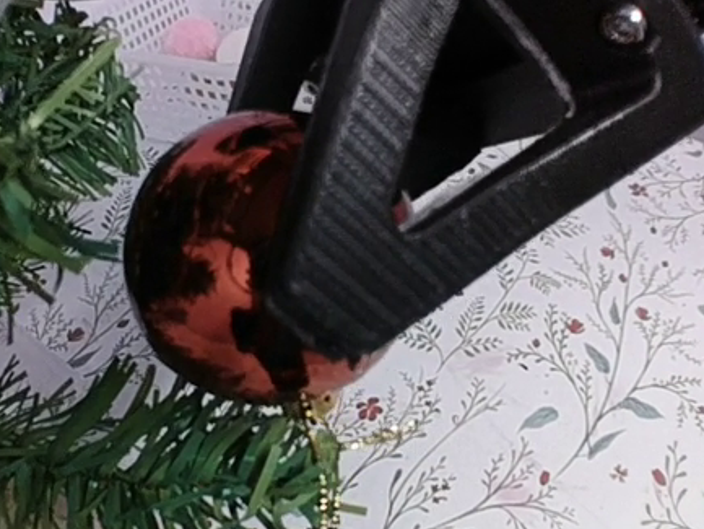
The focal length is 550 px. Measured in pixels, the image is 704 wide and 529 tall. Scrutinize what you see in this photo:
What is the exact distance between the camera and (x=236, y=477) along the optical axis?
99 millimetres

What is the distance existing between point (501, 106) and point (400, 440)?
7.92 inches

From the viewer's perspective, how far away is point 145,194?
0.09 metres

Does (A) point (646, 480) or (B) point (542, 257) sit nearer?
(A) point (646, 480)

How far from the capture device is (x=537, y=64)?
0.08m

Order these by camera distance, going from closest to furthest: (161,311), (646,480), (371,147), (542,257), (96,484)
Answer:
(371,147)
(161,311)
(96,484)
(646,480)
(542,257)

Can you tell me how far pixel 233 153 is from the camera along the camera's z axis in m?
0.08

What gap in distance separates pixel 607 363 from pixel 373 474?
0.525 feet

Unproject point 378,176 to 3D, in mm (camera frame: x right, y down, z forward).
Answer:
(3, -10, 62)

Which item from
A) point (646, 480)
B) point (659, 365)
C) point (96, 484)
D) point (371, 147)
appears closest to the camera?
point (371, 147)

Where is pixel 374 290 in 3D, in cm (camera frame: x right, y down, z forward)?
(0.3, 0.3, 6.4)

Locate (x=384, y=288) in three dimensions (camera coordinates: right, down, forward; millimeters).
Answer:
(4, 3, 65)

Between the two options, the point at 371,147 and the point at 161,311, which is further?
the point at 161,311

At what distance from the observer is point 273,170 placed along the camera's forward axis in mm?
79

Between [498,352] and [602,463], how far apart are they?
0.09m

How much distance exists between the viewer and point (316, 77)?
0.12m

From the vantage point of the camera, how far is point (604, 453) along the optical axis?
270mm

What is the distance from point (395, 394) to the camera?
294mm

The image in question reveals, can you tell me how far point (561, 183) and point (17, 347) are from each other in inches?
13.04

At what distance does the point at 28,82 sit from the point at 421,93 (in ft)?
0.39

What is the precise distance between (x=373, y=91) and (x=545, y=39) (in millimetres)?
39

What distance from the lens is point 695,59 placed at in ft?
0.24

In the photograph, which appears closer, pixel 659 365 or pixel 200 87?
pixel 659 365
